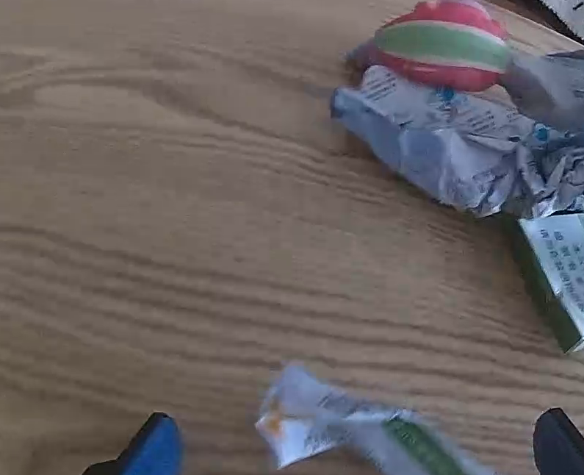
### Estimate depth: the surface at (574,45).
0.304 meters

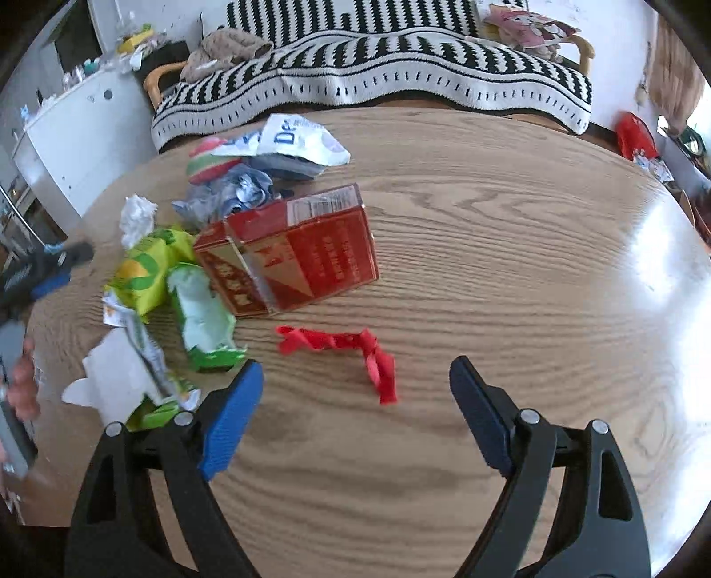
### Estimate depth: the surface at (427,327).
0.147 meters

